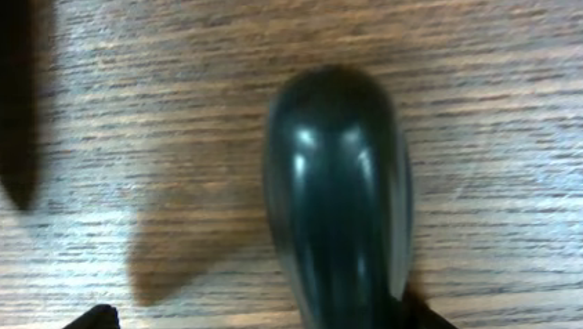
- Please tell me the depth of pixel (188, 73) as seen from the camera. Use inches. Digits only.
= 2.9
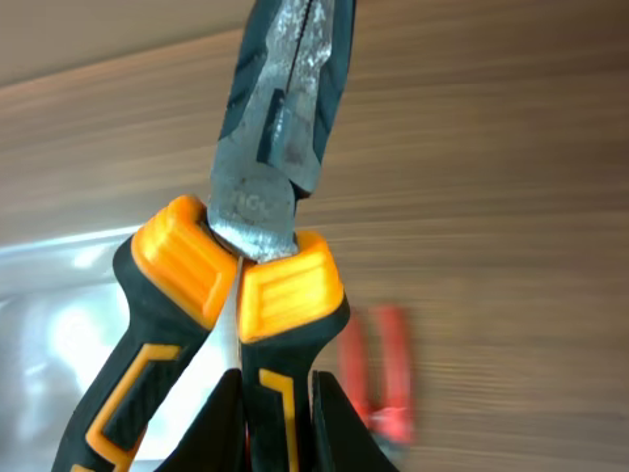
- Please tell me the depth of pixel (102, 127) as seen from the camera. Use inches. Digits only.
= 17.9
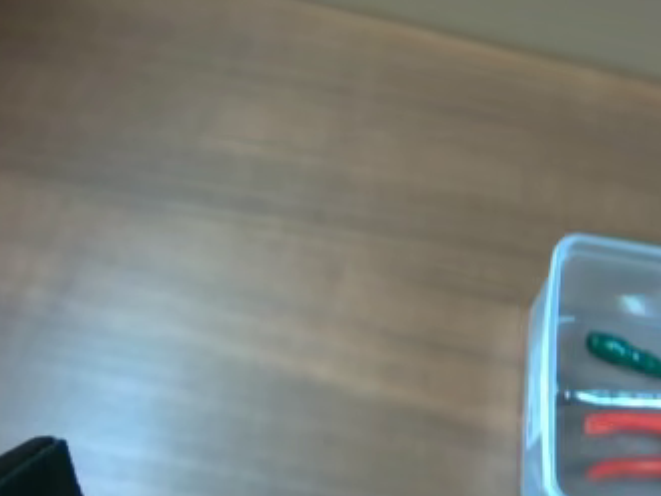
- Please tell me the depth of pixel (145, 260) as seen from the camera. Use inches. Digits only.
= 21.5
